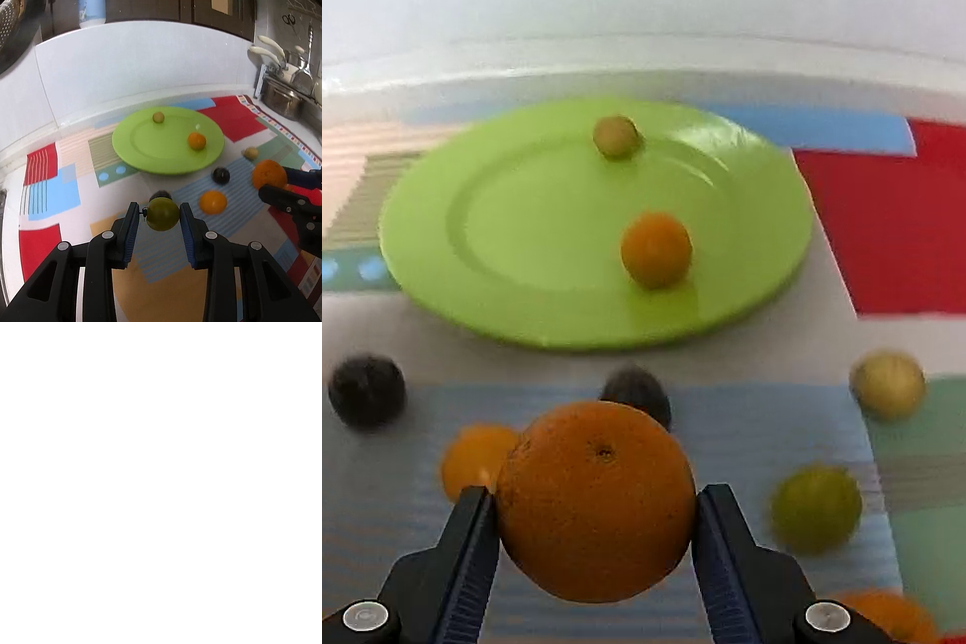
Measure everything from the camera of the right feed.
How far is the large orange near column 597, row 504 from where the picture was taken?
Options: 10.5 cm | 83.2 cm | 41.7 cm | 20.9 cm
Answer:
10.5 cm
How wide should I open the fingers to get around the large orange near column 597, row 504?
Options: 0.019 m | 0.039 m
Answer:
0.039 m
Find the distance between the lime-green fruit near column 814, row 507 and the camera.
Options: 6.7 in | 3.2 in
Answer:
6.7 in
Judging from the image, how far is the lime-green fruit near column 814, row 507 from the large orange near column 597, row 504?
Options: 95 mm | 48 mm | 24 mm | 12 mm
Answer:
95 mm
